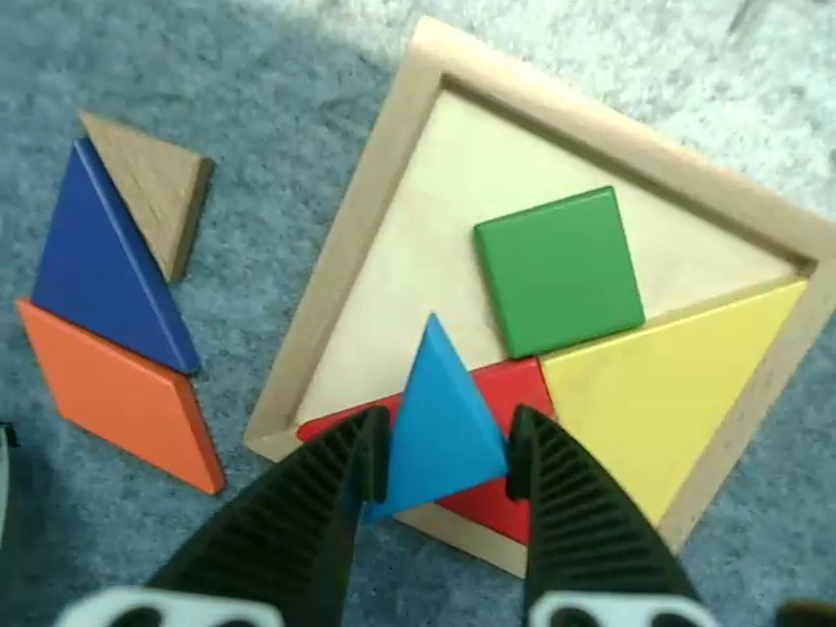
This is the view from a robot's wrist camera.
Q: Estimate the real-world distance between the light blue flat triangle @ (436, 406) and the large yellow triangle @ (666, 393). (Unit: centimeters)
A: 6.9 centimeters
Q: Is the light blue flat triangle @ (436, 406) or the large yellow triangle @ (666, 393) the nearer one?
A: the light blue flat triangle
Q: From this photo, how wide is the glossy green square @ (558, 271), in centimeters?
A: 3.5 centimeters
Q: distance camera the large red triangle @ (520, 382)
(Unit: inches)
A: 5.9 inches
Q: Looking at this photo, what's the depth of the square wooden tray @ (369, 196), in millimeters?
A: 145 millimeters
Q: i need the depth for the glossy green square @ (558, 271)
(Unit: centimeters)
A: 14.2 centimeters
